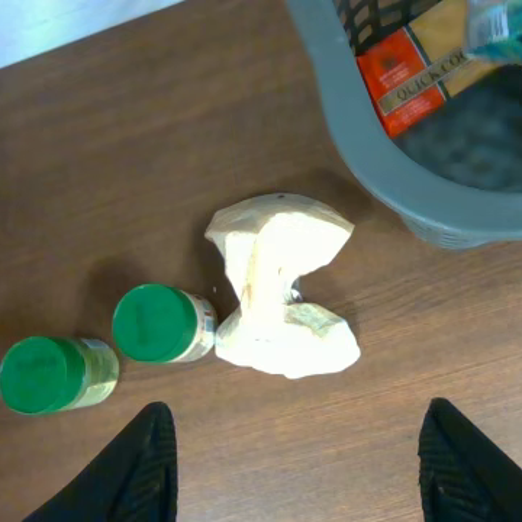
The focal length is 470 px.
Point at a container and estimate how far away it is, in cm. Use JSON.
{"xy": [58, 371], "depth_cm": 39.4}
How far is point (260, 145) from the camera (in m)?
0.50
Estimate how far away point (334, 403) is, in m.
0.44
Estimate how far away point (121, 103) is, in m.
0.54
